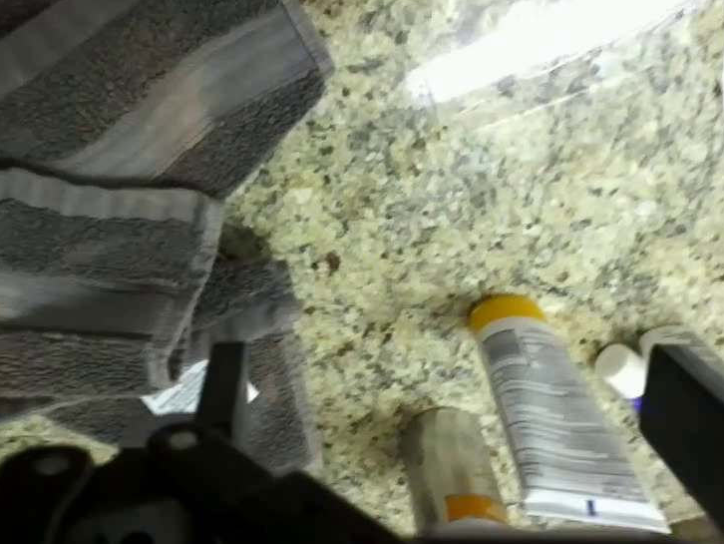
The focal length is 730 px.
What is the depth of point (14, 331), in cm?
34.0
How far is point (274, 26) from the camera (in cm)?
35.5
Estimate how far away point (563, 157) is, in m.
0.395
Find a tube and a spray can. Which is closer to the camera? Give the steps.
Tube: pixel (553, 409), depth ≈ 34.7 cm
Spray can: pixel (450, 456), depth ≈ 42.8 cm
Depths: 34.7 < 42.8
Answer: tube
